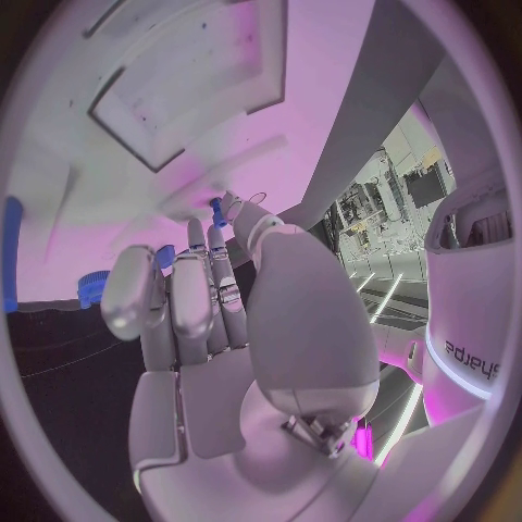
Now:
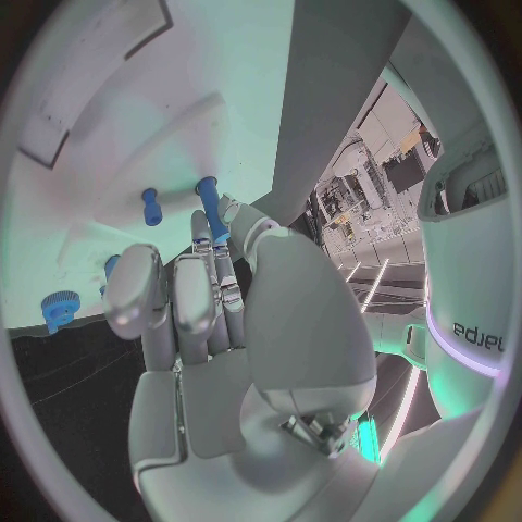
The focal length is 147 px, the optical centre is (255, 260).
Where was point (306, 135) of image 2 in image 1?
[336, 162]
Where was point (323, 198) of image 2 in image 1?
[342, 203]
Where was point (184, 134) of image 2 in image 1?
[250, 164]
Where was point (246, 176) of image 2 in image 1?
[284, 193]
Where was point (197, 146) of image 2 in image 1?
[256, 172]
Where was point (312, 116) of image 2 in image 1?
[343, 149]
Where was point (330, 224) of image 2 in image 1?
[346, 230]
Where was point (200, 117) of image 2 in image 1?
[264, 154]
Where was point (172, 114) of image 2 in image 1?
[246, 151]
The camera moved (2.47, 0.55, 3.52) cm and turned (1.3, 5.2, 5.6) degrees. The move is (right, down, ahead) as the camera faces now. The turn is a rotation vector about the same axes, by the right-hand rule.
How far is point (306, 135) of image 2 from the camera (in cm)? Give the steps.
Match in image 1: (336, 162)
Lens distortion: too large to triangulate
Depth by eye ≈ 14.8 cm
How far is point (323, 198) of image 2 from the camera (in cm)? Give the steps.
Match in image 1: (342, 203)
Lens distortion: too large to triangulate
Depth by eye ≈ 287.8 cm
